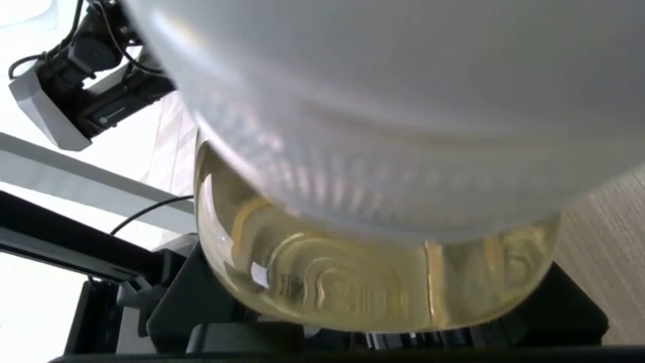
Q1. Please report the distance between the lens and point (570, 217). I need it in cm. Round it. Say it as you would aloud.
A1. thirty centimetres

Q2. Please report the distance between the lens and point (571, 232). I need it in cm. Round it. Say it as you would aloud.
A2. thirty centimetres

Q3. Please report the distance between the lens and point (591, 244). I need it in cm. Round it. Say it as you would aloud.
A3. twenty-nine centimetres

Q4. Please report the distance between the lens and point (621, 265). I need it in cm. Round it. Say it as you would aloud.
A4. twenty-seven centimetres

